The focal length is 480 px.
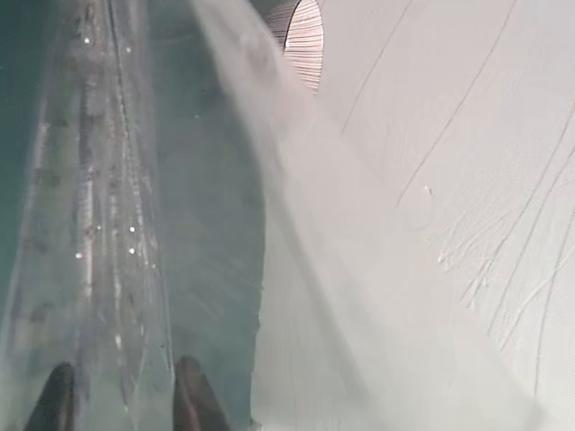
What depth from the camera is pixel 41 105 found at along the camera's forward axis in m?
0.232

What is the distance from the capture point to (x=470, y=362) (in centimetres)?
67.0

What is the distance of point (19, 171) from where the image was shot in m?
0.226

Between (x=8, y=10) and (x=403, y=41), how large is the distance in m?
0.515

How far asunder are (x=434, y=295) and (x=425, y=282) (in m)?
0.016

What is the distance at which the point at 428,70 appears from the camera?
24.56 inches

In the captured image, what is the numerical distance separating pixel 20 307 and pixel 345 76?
500 millimetres

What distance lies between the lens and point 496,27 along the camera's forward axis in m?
0.603

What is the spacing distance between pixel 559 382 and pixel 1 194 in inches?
22.97

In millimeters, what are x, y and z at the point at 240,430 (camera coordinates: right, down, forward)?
(-65, 239, 651)

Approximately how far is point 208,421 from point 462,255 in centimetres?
58.5

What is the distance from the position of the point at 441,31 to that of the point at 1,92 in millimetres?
533

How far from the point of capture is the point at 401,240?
660 mm

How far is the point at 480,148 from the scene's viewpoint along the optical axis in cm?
62.1

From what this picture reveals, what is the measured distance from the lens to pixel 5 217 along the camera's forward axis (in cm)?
22.5

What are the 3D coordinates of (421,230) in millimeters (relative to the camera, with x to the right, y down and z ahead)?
(141, 10, 646)

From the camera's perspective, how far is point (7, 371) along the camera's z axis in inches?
9.92

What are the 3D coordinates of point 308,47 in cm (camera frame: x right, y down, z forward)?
(2.0, -15.1, 47.9)
